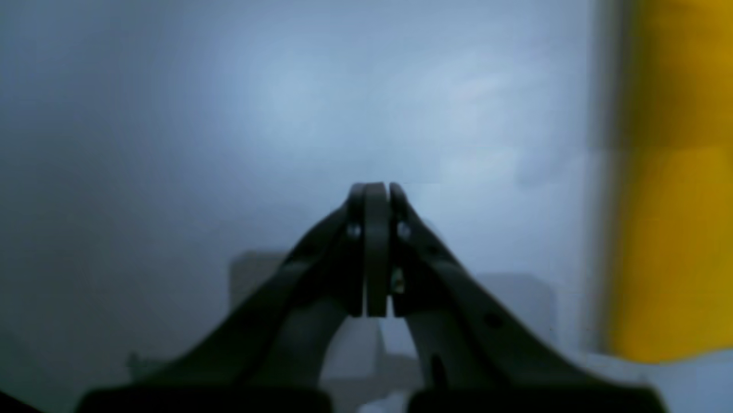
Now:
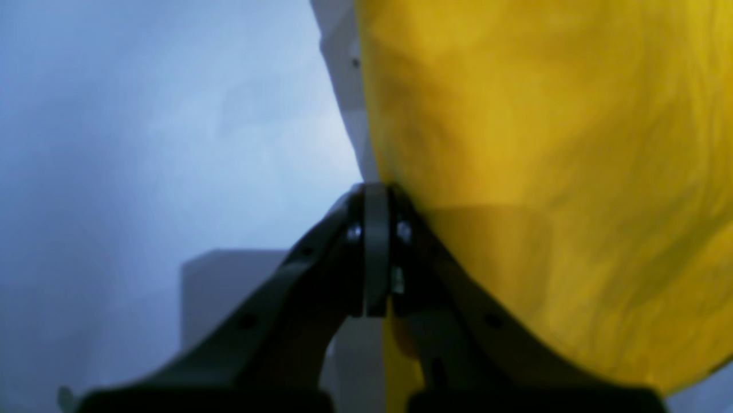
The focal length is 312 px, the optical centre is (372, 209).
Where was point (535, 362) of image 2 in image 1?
on the gripper
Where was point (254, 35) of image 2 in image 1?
out of view
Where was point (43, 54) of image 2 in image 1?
out of view
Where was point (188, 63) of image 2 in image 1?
out of view
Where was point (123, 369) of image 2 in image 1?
hidden
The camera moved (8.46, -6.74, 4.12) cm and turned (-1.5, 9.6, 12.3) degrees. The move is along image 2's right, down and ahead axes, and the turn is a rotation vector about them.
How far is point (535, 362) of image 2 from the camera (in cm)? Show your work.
Match in image 1: it moves with the camera, so can't triangulate
Depth by eye ≈ 5.4 cm
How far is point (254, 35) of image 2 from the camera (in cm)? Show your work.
Match in image 1: out of view, so can't triangulate
Depth by eye ≈ 10.7 cm
